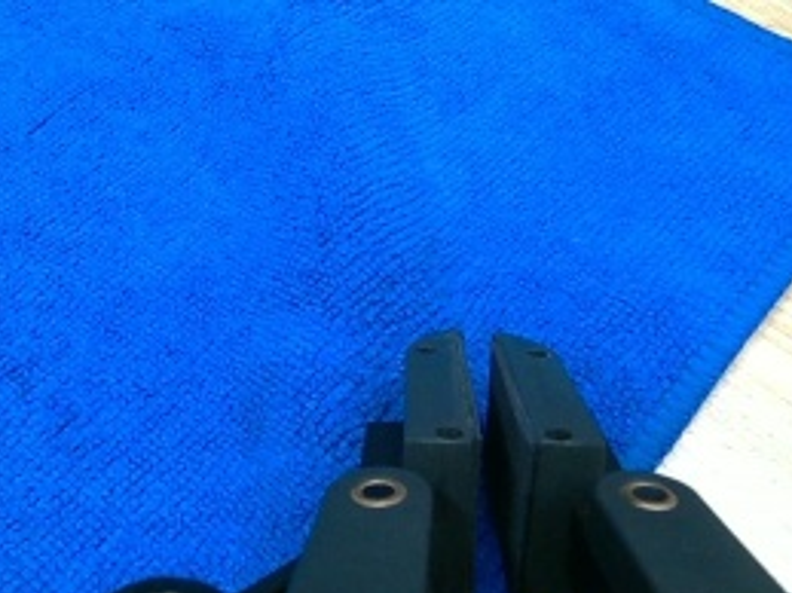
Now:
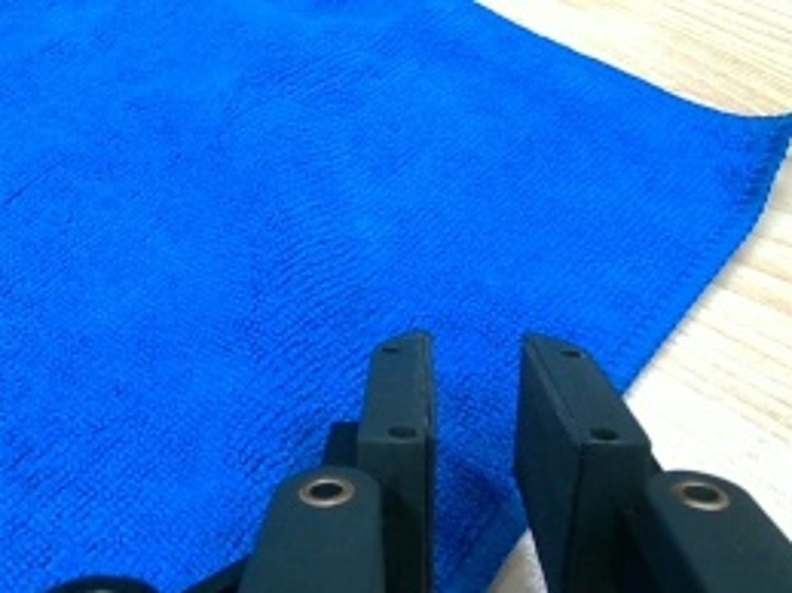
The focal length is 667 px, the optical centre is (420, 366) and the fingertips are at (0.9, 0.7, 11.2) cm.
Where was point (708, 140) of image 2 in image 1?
out of view
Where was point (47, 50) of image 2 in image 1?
out of view
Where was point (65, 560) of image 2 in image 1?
[121, 541]
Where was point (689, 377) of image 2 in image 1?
out of view
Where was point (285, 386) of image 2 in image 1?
[364, 352]
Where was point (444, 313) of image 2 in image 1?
[528, 271]
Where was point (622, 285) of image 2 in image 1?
[722, 246]
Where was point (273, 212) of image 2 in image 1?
[339, 148]
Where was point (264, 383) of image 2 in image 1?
[341, 347]
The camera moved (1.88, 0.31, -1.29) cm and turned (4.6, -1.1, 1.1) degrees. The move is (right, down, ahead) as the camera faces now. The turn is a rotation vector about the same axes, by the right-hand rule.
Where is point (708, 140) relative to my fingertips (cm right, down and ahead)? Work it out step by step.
In image 1: out of view, so can't triangulate
Estimated depth ≈ 16.9 cm
Right of the camera = (x − centre x) × depth ÷ focal length = (708 − 420) × 16.9 ÷ 667 = 7.3 cm
Down from the camera = (y − centre y) × depth ÷ focal length = (140 − 366) × 16.9 ÷ 667 = -5.7 cm
Offset = (right, down, depth) − fingertips = (7.3, -5.7, 16.9) − (0.9, 0.7, 11.2) = (6.4, -6.4, 5.7) cm
Between the fingers? no
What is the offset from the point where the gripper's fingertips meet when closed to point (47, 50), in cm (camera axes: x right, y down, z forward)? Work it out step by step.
In image 1: out of view, so can't triangulate
Estimated depth ≈ 19.7 cm
Right of the camera ≈ -11.2 cm
Down from the camera ≈ -9.4 cm
Offset = (right, down, depth) − fingertips = (-11.2, -9.4, 19.7) − (0.9, 0.7, 11.2) = (-12.1, -10.1, 8.5) cm
Between the fingers? no
